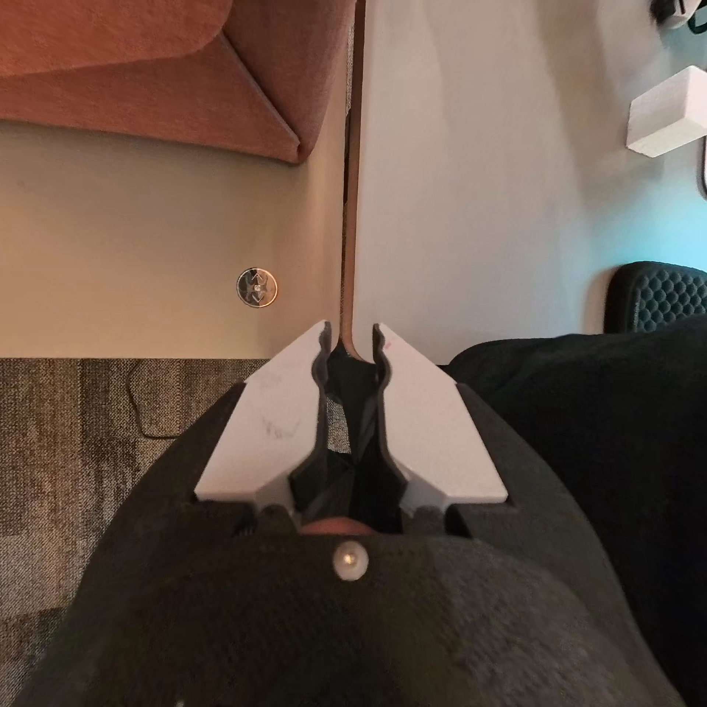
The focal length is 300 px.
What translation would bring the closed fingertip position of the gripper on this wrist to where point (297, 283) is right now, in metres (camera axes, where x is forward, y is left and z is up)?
(0.121, 0.051, 0.049)

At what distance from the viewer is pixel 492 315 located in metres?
0.295

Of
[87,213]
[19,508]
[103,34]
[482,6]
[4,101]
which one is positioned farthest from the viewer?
[19,508]

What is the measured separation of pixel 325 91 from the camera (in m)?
0.183

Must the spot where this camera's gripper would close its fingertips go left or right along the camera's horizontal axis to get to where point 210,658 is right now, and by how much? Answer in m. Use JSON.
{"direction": "left", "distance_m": 0.019}

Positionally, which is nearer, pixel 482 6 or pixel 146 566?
pixel 146 566

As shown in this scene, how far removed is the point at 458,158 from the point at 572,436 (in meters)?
0.250

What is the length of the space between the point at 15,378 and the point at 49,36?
109.4 centimetres

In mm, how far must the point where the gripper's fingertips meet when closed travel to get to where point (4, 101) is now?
239

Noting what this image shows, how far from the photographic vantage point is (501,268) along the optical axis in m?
0.294

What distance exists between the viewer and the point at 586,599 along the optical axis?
49mm

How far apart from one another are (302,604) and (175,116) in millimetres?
255

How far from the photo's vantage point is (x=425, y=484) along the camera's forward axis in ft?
0.216

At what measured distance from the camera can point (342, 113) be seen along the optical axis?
0.275m

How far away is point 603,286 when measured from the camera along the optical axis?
13.27 inches

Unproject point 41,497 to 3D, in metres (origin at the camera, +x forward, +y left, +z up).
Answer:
(0.842, 0.886, -0.409)

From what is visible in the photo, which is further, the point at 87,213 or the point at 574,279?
the point at 574,279

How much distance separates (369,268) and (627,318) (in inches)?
11.76

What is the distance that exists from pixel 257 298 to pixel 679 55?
0.562 meters

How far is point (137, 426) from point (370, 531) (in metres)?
1.038

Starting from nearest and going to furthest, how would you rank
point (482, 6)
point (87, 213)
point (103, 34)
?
point (103, 34)
point (87, 213)
point (482, 6)

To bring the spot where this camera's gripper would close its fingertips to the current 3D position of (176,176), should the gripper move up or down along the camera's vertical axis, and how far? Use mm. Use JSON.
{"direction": "up", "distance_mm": 129}

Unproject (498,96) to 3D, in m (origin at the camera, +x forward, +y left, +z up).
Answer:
(0.280, -0.137, 0.243)

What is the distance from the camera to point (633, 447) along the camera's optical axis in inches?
5.84

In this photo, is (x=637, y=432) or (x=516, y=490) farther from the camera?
(x=637, y=432)

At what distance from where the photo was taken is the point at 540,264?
30.9cm

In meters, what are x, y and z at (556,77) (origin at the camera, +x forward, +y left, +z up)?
(0.298, -0.204, 0.278)
